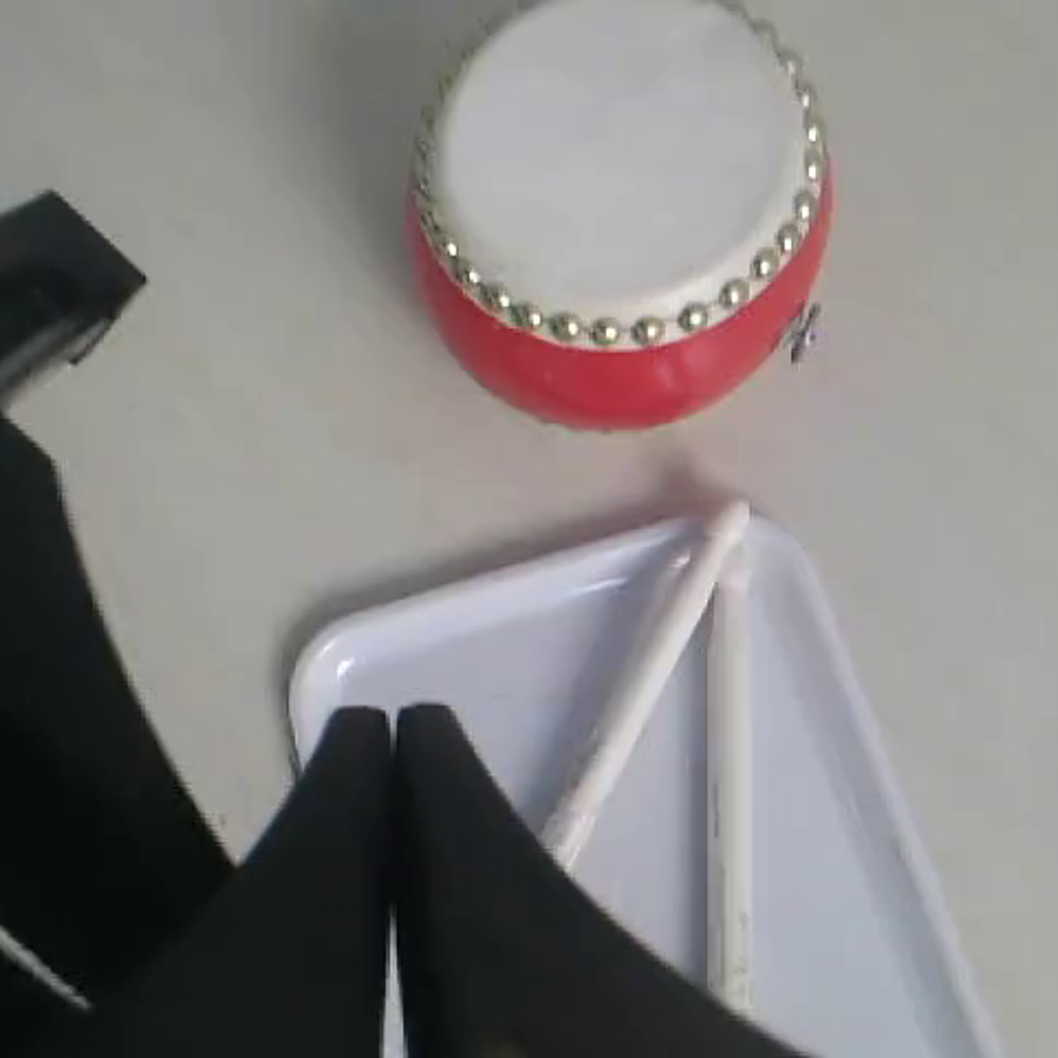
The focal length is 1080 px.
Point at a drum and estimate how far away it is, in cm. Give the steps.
Position in the image: (622, 192)
Opposite edges: (411, 213), (829, 213)
Size in pixels = 829 - 411 = 418 px
Real size ≈ 13.5 cm
Distance = focal length · real size / size in pixels = 1080 · 13.5 / 418 = 34.9 cm
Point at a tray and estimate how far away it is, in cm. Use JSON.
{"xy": [521, 649], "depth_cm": 41.5}
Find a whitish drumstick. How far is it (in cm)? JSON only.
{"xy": [633, 704], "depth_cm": 39.1}
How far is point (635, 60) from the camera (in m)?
0.35
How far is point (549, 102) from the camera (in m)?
0.35
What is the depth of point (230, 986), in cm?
6.8
